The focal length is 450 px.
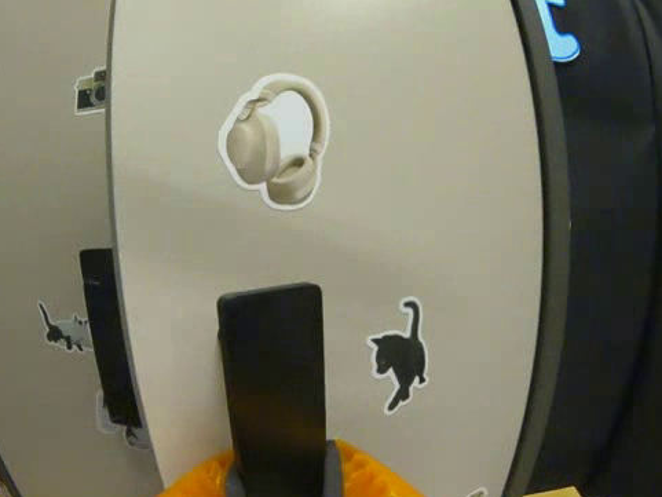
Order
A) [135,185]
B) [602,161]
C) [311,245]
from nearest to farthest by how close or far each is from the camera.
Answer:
[135,185] → [311,245] → [602,161]

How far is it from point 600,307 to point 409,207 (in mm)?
616

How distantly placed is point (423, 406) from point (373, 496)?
2.50 inches

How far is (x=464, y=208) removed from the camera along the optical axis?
0.15 metres

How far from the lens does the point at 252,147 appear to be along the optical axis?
11.0cm

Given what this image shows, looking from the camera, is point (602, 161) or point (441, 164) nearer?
point (441, 164)

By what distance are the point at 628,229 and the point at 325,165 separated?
0.66m

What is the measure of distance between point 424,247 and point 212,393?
8.2cm

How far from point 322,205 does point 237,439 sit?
7.5cm

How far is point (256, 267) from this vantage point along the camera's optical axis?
0.364ft

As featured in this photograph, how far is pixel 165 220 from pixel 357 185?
56mm

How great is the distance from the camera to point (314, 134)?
11.9cm

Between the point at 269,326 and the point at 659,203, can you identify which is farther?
the point at 659,203

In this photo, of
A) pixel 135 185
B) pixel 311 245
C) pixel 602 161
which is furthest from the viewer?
pixel 602 161

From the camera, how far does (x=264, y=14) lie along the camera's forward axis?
10.9cm

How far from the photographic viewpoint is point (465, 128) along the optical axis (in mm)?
147

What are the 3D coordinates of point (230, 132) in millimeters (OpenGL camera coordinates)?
(-25, 34, -107)

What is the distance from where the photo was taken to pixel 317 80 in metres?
0.12

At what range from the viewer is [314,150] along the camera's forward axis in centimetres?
11.9

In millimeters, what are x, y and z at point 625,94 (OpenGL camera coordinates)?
(492, 283, -562)

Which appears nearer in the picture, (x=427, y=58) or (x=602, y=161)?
(x=427, y=58)

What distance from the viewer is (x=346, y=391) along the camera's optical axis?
0.13 m

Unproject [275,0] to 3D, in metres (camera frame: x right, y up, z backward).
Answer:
(-0.014, 0.083, -0.110)
